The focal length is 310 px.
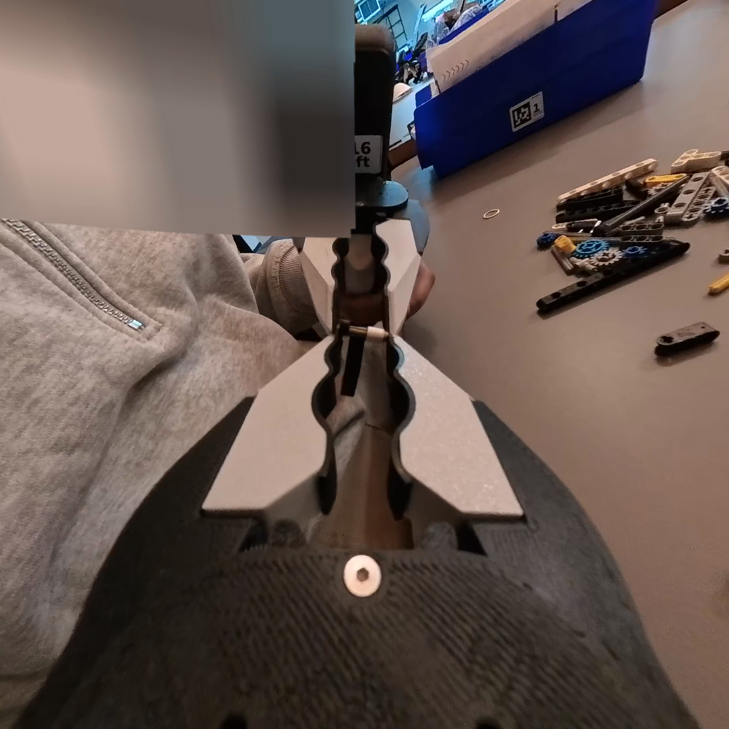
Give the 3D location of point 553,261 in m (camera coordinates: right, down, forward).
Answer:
(0.149, -0.081, 0.240)

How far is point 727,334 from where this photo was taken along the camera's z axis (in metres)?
0.147

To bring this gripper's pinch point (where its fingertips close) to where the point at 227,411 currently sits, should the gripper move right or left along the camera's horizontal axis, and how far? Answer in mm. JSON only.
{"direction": "left", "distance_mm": 88}

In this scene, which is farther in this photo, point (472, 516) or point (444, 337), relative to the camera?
point (444, 337)

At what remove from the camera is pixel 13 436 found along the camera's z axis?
0.121m

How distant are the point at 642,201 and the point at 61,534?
393 millimetres

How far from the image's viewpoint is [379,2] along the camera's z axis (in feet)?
13.699

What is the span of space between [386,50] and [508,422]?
8.57 inches

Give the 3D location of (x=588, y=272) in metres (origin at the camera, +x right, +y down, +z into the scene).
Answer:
(0.155, -0.064, 0.212)

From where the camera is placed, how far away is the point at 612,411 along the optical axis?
14.8cm

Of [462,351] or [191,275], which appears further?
[191,275]

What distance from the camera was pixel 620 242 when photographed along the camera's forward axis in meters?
0.209

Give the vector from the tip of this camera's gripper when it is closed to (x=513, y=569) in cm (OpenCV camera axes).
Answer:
(2.7, 5.1, -9.8)

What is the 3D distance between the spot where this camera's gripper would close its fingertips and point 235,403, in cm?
10.8

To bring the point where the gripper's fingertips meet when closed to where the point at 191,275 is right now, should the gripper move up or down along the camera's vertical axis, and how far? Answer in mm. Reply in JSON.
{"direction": "up", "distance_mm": 56}

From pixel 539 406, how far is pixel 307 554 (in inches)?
6.12

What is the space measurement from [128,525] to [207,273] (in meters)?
0.245

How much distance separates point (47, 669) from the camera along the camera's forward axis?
0.129m

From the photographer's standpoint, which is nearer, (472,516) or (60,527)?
(472,516)

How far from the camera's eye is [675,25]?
0.466 meters

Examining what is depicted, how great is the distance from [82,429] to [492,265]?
30.1 cm

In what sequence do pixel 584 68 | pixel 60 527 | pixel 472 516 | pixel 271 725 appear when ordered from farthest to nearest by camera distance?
1. pixel 584 68
2. pixel 60 527
3. pixel 472 516
4. pixel 271 725

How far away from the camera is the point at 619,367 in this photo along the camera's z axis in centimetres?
16.1

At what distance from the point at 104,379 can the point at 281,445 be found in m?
0.130

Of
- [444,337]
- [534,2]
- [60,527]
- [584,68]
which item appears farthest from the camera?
[584,68]

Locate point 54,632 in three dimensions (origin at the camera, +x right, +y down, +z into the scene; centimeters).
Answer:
(-13.0, 11.2, 12.8)

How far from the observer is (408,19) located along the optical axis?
430.3 centimetres
